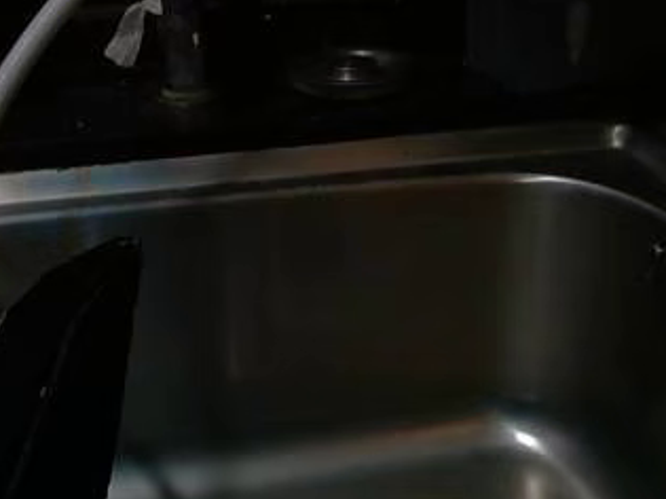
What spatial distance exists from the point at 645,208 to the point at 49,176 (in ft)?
1.016

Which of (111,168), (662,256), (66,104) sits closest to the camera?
(662,256)

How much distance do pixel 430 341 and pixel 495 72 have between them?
0.163 metres

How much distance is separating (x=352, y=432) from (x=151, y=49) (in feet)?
0.846

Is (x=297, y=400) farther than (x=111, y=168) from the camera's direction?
Yes

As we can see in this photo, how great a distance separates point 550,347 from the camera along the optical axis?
1.641 feet

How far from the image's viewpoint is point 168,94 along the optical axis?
0.489 meters

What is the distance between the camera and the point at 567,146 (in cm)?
48.4

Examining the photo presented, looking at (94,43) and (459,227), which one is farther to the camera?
(94,43)

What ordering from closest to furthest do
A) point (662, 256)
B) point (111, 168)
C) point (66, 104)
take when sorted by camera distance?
point (662, 256)
point (111, 168)
point (66, 104)

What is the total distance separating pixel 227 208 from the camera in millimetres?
449

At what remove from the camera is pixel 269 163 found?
458 millimetres

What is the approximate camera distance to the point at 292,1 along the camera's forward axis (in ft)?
1.727

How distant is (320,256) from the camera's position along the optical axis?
469mm

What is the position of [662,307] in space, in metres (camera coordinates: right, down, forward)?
(0.041, 0.007, 0.109)

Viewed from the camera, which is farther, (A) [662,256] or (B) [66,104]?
(B) [66,104]

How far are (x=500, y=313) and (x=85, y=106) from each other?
0.886ft

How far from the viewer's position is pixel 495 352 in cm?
51.2

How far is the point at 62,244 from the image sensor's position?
445 millimetres

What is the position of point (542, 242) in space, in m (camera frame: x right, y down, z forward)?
(0.115, -0.005, 0.478)

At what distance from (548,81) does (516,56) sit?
2.5 cm

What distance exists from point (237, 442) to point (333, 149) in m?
0.185

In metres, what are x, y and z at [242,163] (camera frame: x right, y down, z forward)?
(-0.049, -0.046, 0.457)
